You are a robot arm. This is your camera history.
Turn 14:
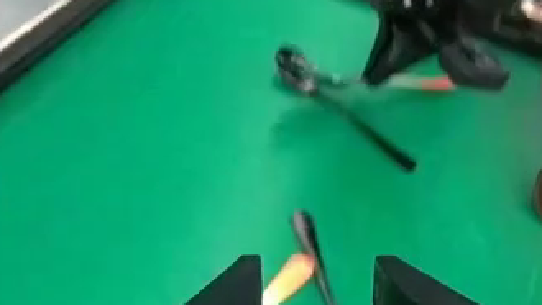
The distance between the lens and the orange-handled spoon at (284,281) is 349 millimetres.
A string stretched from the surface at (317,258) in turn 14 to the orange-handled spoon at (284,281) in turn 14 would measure 31 millimetres.
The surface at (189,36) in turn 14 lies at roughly 530 millimetres from the camera.
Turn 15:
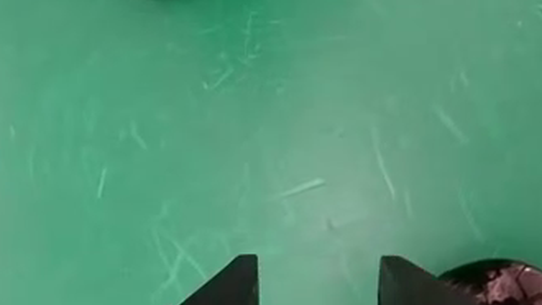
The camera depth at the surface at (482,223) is 177 millimetres.
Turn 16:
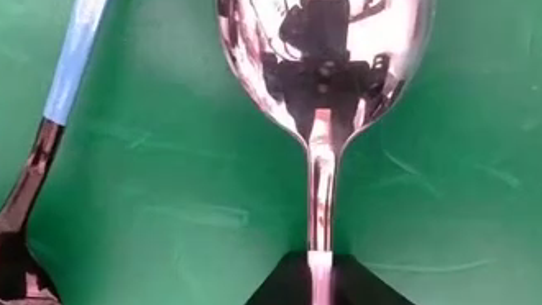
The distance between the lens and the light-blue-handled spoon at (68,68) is 87 millimetres.
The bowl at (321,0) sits 79 millimetres from the camera.
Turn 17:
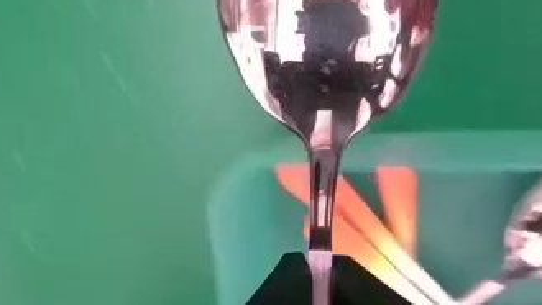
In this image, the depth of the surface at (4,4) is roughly 239 millimetres.
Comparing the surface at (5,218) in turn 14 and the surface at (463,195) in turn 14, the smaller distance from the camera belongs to the surface at (5,218) in turn 14.
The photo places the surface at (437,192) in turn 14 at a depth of 439 millimetres.
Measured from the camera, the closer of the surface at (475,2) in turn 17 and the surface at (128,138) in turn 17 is the surface at (475,2) in turn 17.
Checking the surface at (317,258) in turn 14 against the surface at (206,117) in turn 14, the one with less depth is the surface at (317,258) in turn 14.
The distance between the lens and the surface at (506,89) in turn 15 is 183 millimetres.
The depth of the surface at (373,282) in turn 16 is 89 millimetres.
